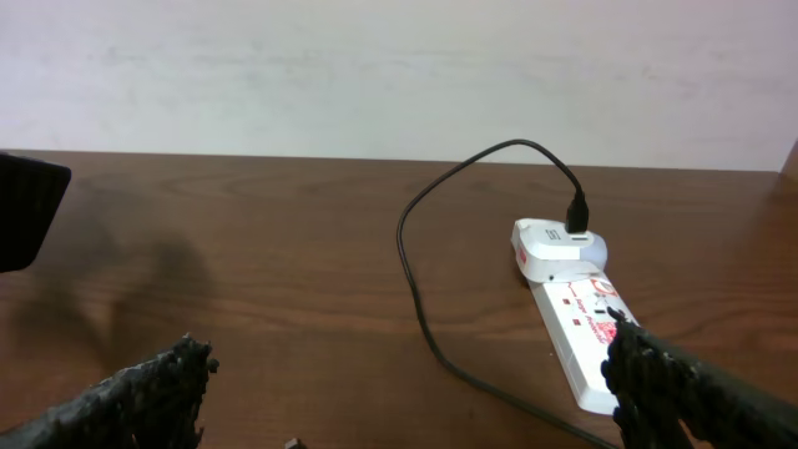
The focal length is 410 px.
In the pointing direction, the distance still to close between the jaws and the white adapter at <561, 257> is 21.7 centimeters.
Measured left/right from the fingertips, the white adapter at <561, 257> sits 13.4 centimeters right.
